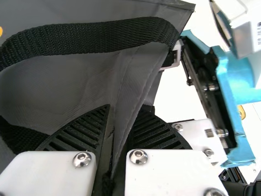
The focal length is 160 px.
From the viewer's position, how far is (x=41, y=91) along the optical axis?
7.60 inches

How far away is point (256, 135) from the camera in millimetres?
645

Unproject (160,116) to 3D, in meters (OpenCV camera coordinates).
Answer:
(0.081, 0.058, 0.436)

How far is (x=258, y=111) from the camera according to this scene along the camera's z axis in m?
0.698

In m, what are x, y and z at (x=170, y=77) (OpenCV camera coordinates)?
(0.127, -0.057, 0.502)

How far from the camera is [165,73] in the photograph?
19.48 inches

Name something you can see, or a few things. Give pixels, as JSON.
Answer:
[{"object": "black strap", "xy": [94, 36]}]

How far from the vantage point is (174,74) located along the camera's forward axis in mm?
513

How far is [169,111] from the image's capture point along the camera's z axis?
1.496 feet

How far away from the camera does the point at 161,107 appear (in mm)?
449

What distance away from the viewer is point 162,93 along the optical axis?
0.464 metres
